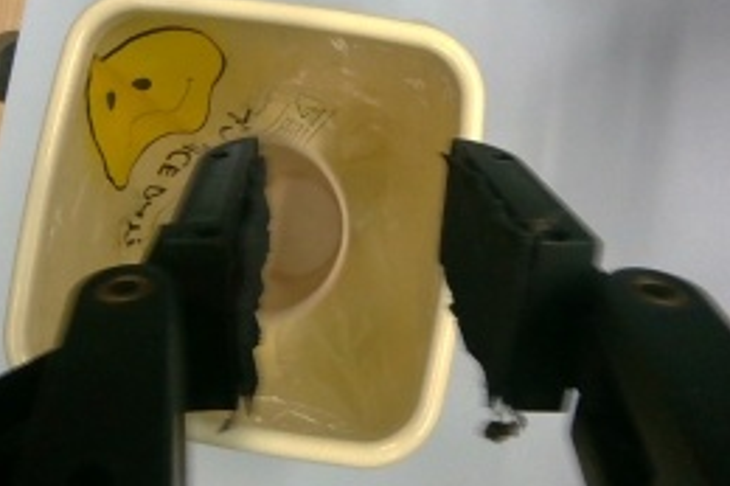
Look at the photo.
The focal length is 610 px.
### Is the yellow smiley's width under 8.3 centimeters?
yes

